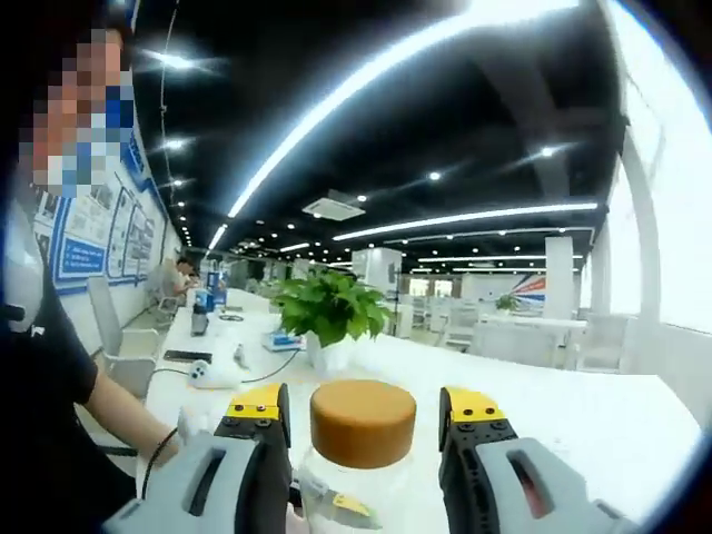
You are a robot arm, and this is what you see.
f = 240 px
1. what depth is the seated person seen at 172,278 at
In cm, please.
Approx. 257.8 centimeters
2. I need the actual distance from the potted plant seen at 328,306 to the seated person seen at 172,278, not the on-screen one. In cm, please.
Approx. 333.2 centimeters
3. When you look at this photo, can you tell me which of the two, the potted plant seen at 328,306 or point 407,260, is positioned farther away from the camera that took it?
Point 407,260
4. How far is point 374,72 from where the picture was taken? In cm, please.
Approx. 128.3 centimeters
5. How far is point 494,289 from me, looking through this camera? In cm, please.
Approx. 439.1 centimeters
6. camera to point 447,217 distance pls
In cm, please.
Approx. 407.4 centimeters
